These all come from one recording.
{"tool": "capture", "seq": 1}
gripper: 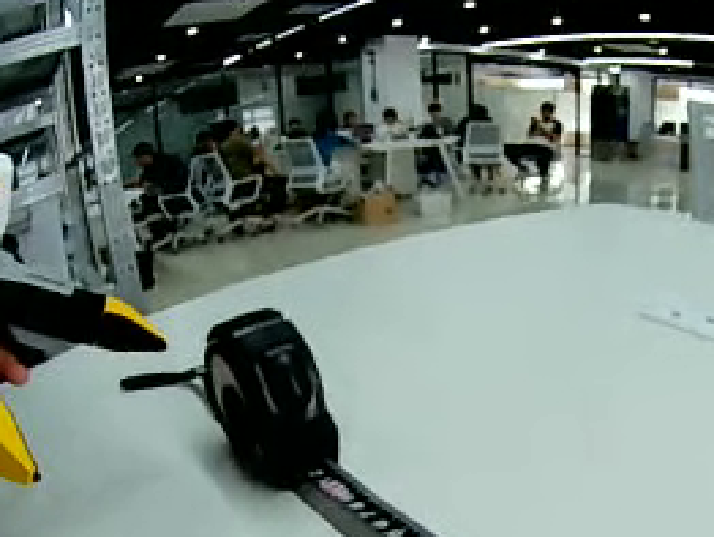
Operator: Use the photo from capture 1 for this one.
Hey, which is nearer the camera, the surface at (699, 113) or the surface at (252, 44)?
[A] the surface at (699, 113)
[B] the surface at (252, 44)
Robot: A
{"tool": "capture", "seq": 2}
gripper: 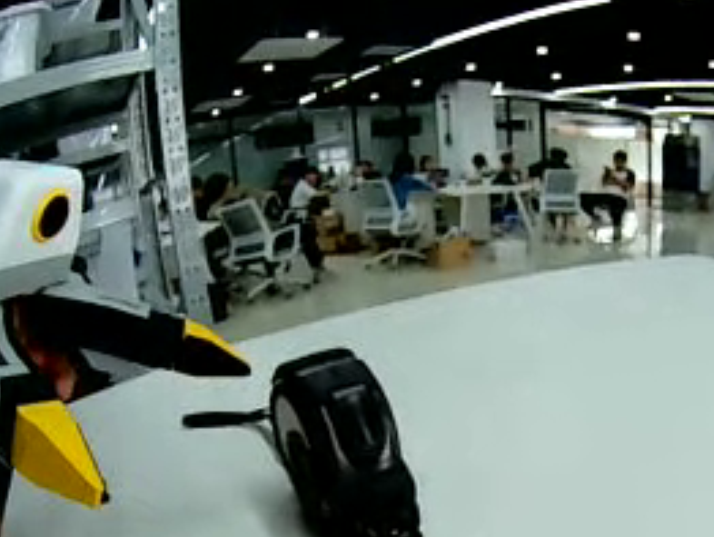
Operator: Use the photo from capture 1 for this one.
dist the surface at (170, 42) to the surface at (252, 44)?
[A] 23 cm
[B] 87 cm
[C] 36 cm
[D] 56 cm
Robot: B
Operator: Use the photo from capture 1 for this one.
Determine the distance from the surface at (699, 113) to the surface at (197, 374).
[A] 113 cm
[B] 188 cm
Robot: A
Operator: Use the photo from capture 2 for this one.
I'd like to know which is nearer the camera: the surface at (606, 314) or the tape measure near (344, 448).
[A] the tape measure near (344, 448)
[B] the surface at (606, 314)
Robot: A
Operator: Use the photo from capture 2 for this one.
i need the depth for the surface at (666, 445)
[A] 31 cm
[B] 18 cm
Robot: A
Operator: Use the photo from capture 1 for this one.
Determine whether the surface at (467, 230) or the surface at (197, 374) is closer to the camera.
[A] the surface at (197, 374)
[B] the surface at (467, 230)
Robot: A
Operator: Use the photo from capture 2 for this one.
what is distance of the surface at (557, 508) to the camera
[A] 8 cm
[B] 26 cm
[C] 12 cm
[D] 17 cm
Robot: B
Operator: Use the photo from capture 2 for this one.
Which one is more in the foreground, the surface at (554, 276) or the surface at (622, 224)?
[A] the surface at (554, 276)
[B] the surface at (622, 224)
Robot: A
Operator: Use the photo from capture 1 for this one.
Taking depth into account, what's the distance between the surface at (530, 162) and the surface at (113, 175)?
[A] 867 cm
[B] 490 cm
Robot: B
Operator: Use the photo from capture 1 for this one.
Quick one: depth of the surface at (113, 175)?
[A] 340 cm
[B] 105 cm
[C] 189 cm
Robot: B
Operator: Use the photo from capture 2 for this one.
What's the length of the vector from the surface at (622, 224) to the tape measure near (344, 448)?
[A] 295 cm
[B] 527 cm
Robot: B
